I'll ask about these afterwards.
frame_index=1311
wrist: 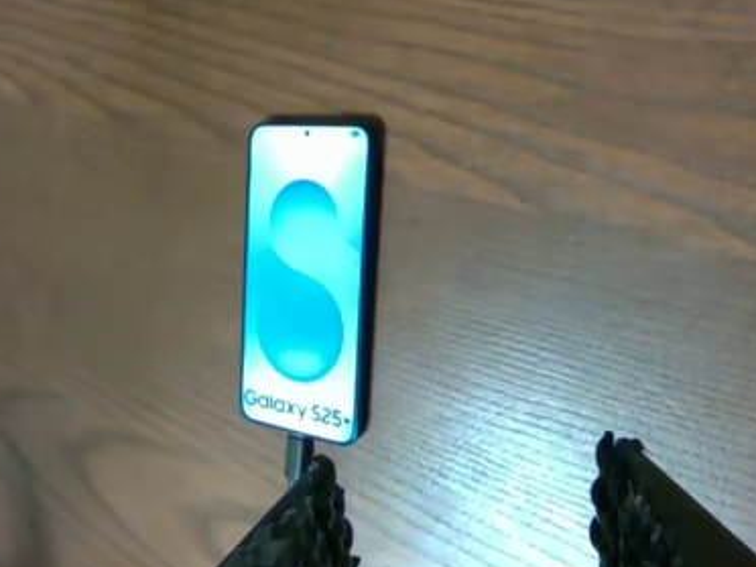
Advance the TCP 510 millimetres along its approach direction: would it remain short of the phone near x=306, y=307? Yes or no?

no

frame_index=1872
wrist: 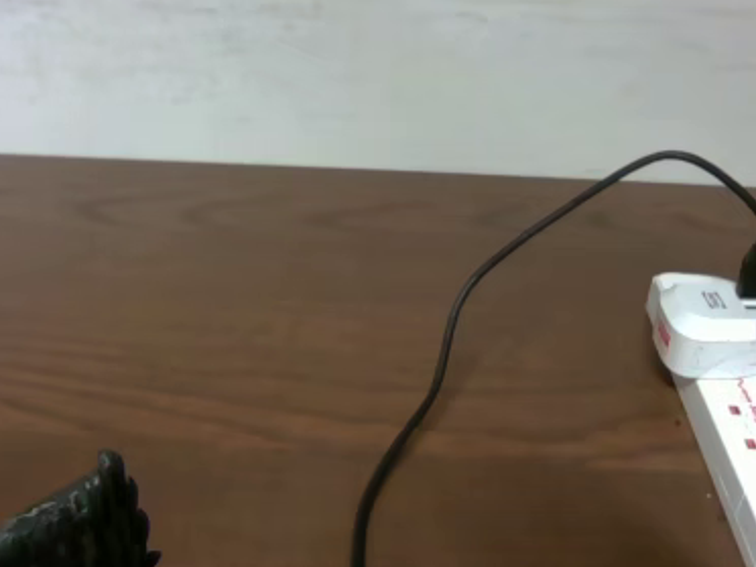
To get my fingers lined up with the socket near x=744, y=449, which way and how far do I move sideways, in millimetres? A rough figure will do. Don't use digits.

right: one hundred twenty-nine millimetres

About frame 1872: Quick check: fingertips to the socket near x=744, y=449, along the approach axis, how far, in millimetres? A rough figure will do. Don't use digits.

one hundred sixty millimetres

